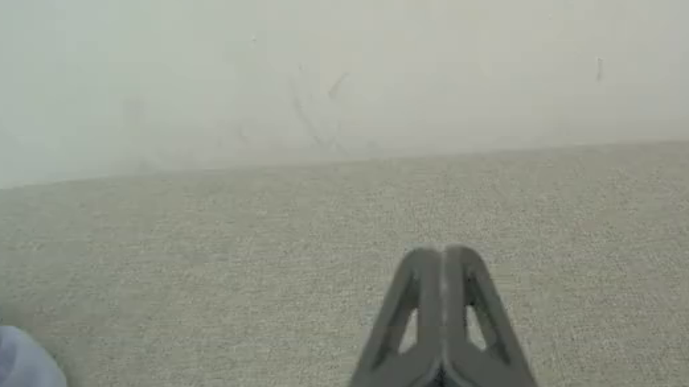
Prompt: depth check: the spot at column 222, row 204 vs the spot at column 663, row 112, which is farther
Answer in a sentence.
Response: Of the spot at column 222, row 204 and the spot at column 663, row 112, the more distant from the viewpoint is the spot at column 663, row 112.

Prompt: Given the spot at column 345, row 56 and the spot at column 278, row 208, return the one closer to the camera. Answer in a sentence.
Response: Of the spot at column 345, row 56 and the spot at column 278, row 208, the camera is closer to the spot at column 278, row 208.

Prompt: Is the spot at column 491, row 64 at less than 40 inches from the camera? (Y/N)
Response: Y.

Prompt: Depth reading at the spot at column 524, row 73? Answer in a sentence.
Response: From the lens, the spot at column 524, row 73 is about 21.9 inches away.

